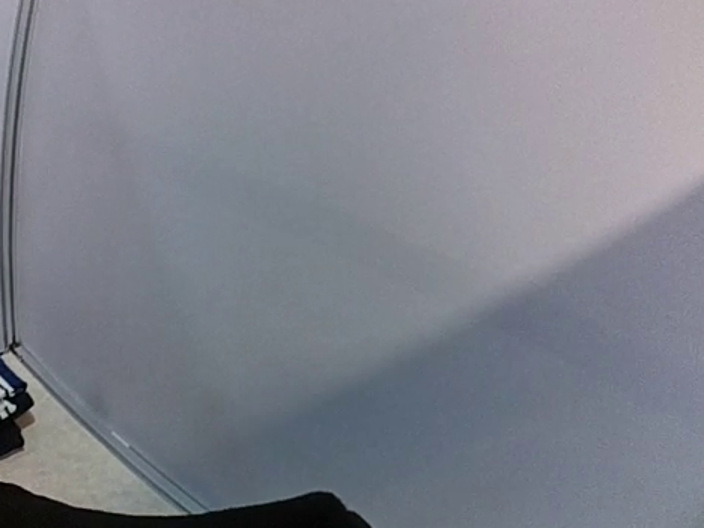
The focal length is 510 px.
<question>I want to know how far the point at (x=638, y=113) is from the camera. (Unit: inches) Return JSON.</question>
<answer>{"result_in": 14.1}</answer>
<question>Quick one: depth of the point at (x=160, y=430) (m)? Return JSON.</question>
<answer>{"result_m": 0.736}</answer>
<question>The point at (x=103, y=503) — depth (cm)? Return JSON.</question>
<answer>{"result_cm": 65.8}</answer>
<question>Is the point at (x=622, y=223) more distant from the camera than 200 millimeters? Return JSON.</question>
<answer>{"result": true}</answer>
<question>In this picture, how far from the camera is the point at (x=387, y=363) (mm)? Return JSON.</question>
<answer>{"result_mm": 516}</answer>
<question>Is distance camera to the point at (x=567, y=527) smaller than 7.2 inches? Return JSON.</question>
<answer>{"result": false}</answer>
